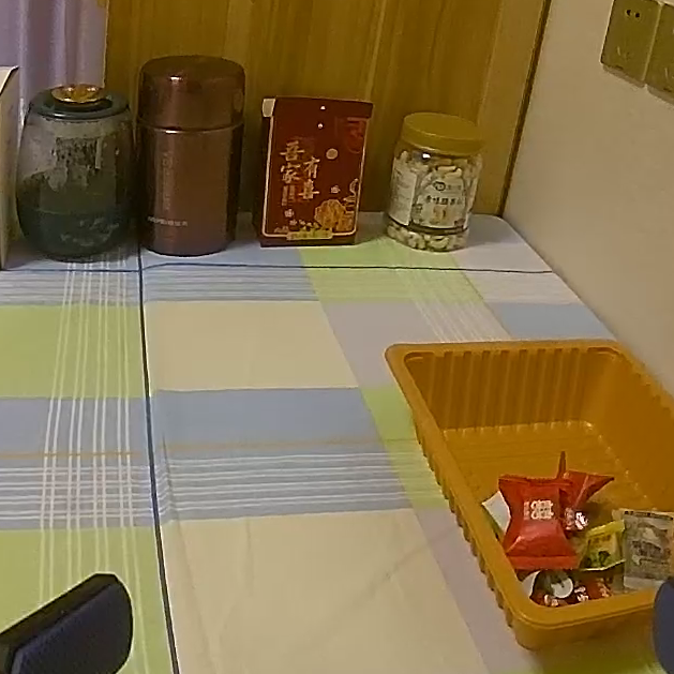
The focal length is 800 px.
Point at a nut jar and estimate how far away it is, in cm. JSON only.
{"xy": [437, 181], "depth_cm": 86.7}
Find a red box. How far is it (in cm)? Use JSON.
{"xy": [313, 170], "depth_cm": 82.2}
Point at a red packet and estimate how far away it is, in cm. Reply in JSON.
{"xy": [537, 519], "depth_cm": 48.2}
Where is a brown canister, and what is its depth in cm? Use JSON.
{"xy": [189, 154], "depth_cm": 76.7}
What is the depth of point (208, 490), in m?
0.539
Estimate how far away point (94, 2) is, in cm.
141.7
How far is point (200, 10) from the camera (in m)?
0.773
